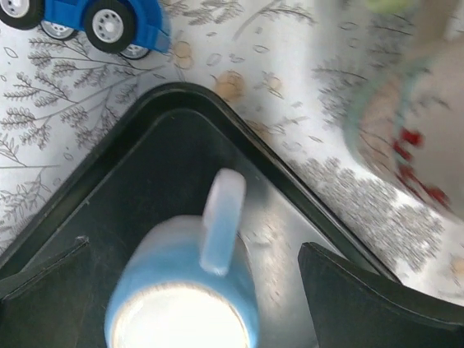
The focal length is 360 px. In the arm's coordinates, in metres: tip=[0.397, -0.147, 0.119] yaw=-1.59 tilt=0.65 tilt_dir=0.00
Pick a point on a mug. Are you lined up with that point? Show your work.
Mug: pixel (181, 313)
Going straight down, the gripper lands at: (201, 219)
Offset right in the image ≈ -0.009 m
Offset up in the image ≈ -0.040 m
Image right, in the arm's axes = (cos(yaw), sin(yaw)) = (cos(-1.59), sin(-1.59)) = (-0.019, -1.000)
Image up, in the arm's axes = (-sin(yaw), cos(yaw)) = (1.000, -0.019)
Move = offset right · image right + offset up · image up = -0.009 · (-0.019, -1.000) + (-0.040) · (1.000, -0.019) = (-0.040, 0.010) m
New position = tip + move = (0.397, -0.147) + (-0.040, 0.010) = (0.357, -0.137) m
Distance to move = √((-0.040)² + 0.010²) = 0.041 m
Lined up (within 0.02 m)? 0.041 ≥ 0.02, so no
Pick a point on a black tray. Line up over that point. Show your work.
Black tray: pixel (140, 183)
Going straight down, the gripper lands at: (201, 219)
Offset right in the image ≈ -0.045 m
Offset up in the image ≈ 0.008 m
Image right, in the arm's axes = (cos(yaw), sin(yaw)) = (cos(-1.59), sin(-1.59)) = (-0.019, -1.000)
Image up, in the arm's axes = (-sin(yaw), cos(yaw)) = (1.000, -0.019)
Move = offset right · image right + offset up · image up = -0.045 · (-0.019, -1.000) + 0.008 · (1.000, -0.019) = (0.009, 0.045) m
New position = tip + move = (0.397, -0.147) + (0.009, 0.045) = (0.406, -0.102) m
Distance to move = √(0.009² + 0.045²) = 0.046 m
Lined up already (within 0.02 m)? 0.046 ≥ 0.02, so no
